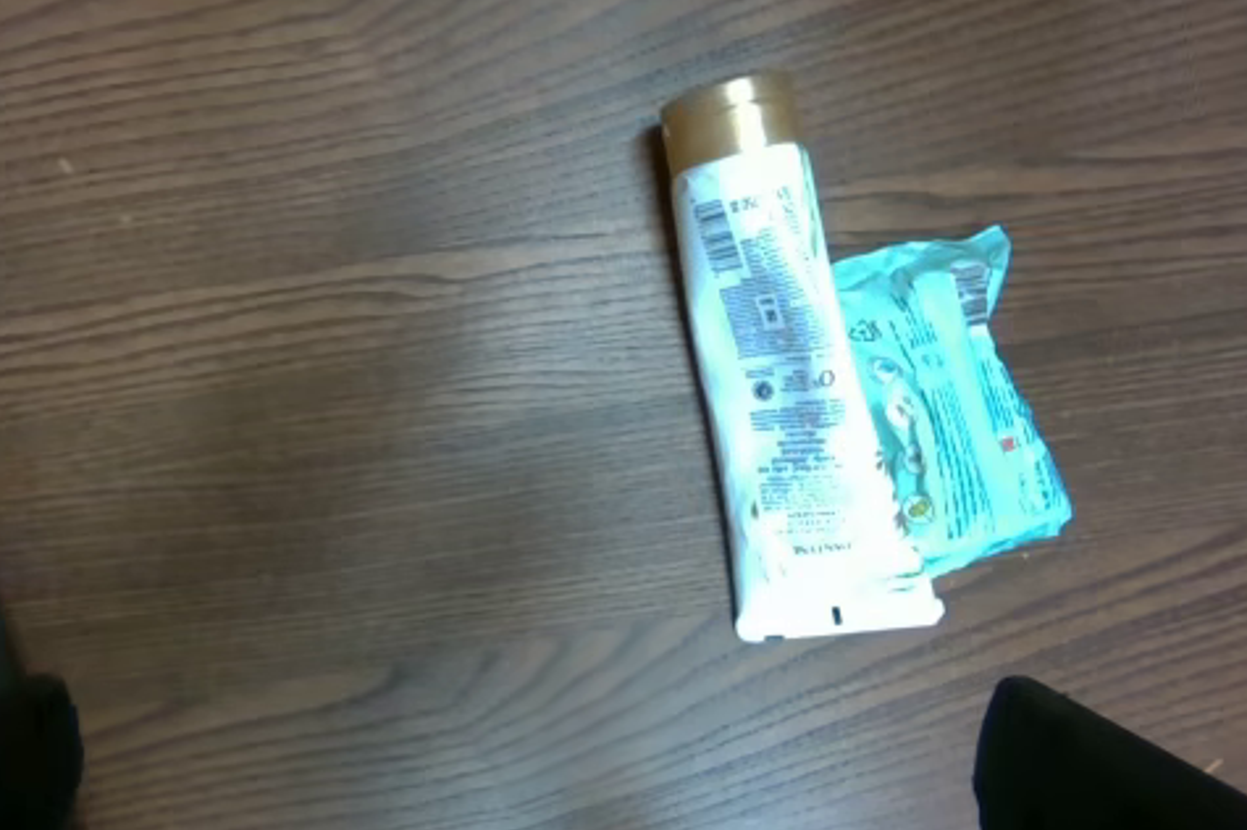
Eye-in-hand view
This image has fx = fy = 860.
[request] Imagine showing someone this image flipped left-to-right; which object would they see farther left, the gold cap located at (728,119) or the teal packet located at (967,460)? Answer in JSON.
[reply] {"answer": "the teal packet"}
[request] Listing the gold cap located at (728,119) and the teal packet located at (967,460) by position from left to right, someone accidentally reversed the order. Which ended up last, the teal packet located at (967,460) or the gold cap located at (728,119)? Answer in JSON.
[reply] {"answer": "the gold cap"}
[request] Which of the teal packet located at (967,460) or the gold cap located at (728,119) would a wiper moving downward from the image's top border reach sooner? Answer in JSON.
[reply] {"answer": "the gold cap"}
